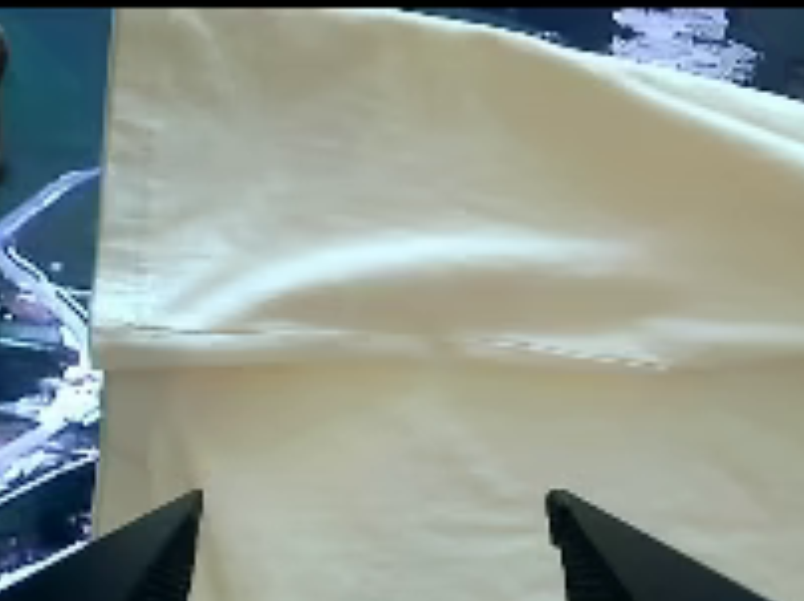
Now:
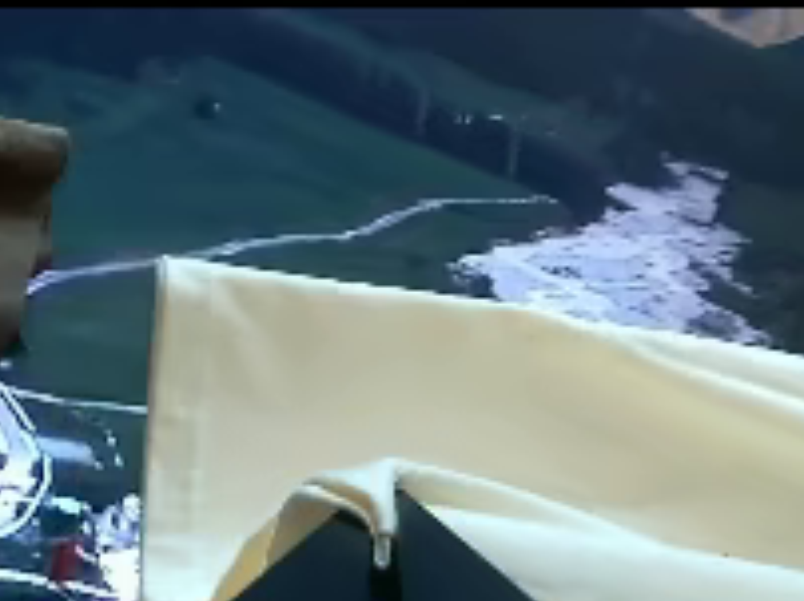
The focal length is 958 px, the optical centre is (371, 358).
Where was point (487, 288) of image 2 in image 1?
hidden
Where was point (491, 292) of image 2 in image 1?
hidden
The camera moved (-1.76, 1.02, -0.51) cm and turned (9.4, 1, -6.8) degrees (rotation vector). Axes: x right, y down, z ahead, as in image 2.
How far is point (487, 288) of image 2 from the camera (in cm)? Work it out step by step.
In image 1: hidden, so can't triangulate
Depth ≈ 44.9 cm
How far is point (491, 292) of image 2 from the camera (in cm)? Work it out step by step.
In image 1: hidden, so can't triangulate
Depth ≈ 44.9 cm
